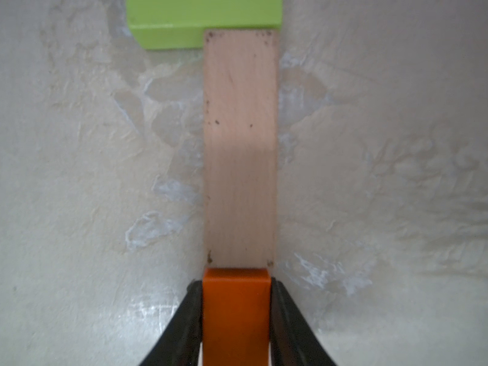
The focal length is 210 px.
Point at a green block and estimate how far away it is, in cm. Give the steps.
Position in the image: (175, 28)
Edges: (127, 25), (281, 25)
Apparent size = 281 - 127 = 154 px
Physical size: about 6.0 cm
Distance = focal length * physical size / apparent size = 210 * 6.0 / 154 = 8.2 cm
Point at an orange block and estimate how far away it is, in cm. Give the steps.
Position in the image: (236, 317)
Edges: (202, 317), (269, 317)
Apparent size = 269 - 202 = 67 px
Physical size: about 2.7 cm
Distance = focal length * physical size / apparent size = 210 * 2.7 / 67 = 8.5 cm
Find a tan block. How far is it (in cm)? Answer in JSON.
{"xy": [240, 143], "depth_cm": 8.3}
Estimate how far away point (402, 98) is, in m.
0.096
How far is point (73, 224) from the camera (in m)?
0.099
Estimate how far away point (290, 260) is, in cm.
10.0
